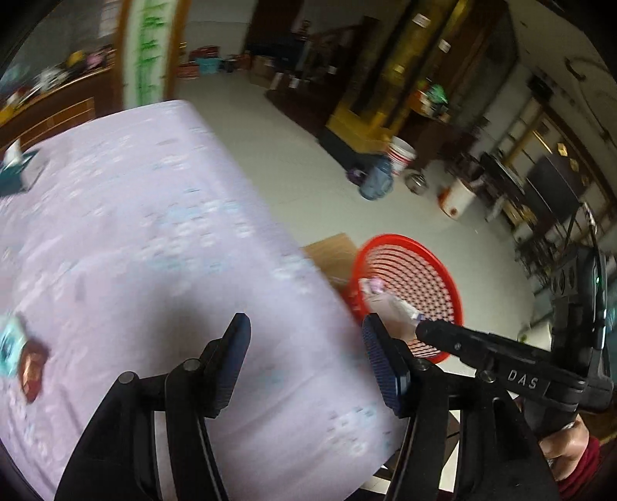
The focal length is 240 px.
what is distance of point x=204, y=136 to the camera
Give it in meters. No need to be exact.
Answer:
0.42 meters or so.
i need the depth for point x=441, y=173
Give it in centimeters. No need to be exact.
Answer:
299 centimeters.
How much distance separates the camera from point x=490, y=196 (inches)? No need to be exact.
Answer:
Roughly 127 inches.
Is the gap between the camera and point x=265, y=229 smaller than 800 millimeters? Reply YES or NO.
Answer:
YES.
